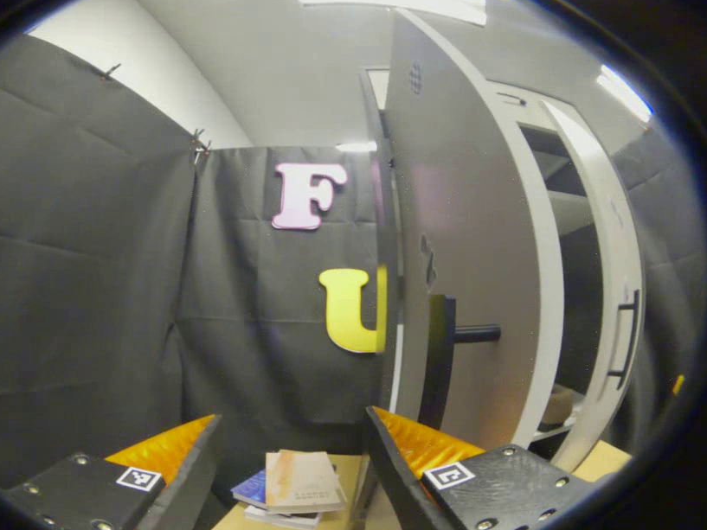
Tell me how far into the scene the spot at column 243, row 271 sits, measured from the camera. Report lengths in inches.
The depth is 37.0 in.
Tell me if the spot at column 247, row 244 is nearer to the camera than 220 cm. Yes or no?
Yes.
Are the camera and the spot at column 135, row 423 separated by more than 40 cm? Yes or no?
Yes.
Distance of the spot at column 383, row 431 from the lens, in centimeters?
Around 12.1 cm.
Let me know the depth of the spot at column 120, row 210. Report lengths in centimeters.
Around 62.0 cm.
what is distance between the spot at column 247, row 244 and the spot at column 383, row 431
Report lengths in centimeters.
Roughly 96.0 cm in a straight line.
